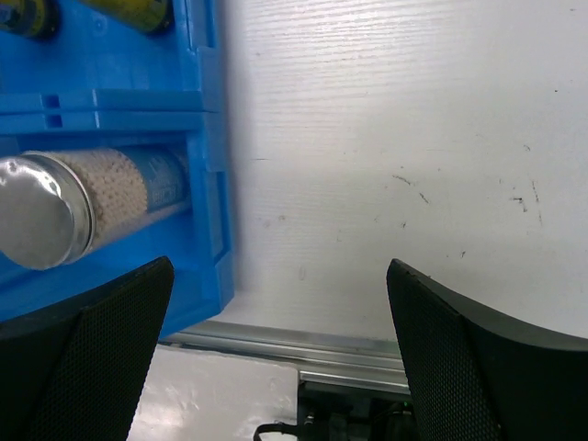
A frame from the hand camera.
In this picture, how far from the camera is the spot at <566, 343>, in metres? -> 0.066
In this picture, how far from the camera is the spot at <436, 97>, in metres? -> 0.259
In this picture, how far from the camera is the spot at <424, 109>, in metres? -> 0.262
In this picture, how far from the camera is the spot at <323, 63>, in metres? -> 0.270
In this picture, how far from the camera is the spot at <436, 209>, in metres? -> 0.278
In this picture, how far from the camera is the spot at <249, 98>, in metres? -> 0.289
